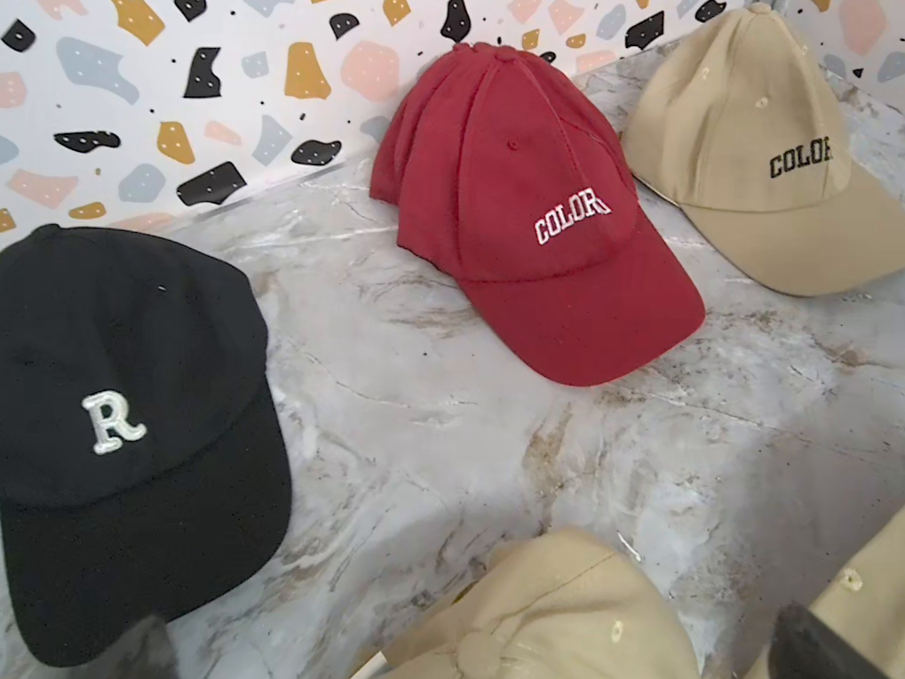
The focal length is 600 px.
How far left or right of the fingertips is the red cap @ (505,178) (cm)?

2.7 centimetres to the right, approximately.

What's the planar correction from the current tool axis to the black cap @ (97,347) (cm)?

Shift 20.7 centimetres to the left and 8.2 centimetres down.

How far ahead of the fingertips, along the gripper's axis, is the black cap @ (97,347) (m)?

It's 0.224 metres.

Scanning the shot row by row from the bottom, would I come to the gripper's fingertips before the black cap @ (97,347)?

Yes.

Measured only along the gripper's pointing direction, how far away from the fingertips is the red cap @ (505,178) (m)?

Estimated 0.347 metres.

